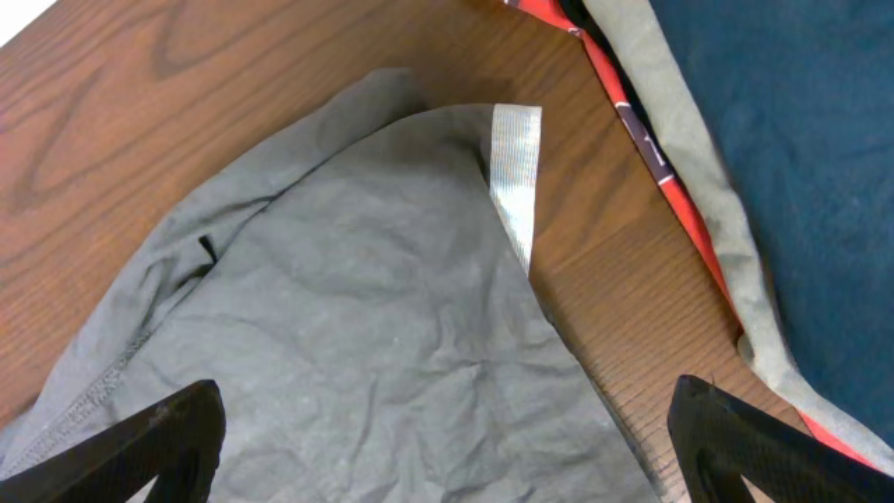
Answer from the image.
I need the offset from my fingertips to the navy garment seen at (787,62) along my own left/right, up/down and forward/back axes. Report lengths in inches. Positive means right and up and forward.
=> 5.7, 2.5, 5.3
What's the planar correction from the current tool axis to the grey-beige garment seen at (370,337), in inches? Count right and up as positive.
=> -1.7, -3.3
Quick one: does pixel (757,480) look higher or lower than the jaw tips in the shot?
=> lower
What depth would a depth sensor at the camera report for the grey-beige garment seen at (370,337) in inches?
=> 10.3
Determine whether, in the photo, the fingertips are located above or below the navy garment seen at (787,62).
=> below
